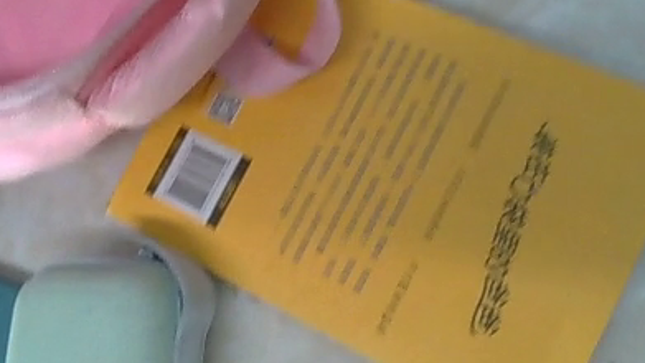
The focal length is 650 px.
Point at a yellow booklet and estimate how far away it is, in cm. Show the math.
Position in the image: (433, 205)
Edge pixels: (322, 332), (489, 26)
Apparent size = √((489 - 322)² + (332 - 26)²) = 349 px
Actual size ≈ 14.4 cm
Depth = focal length · actual size / apparent size = 650 · 14.4 / 349 = 26.8 cm
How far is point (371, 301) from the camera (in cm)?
26.0
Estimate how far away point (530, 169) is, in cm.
25.5
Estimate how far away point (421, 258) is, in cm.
25.8
